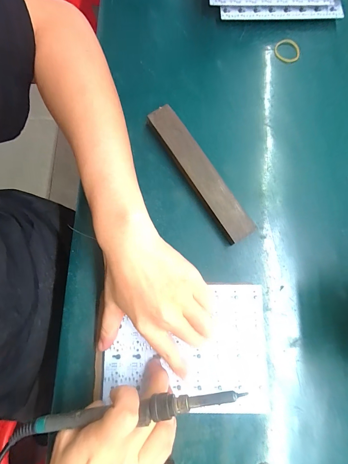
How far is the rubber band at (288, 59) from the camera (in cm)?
37.7
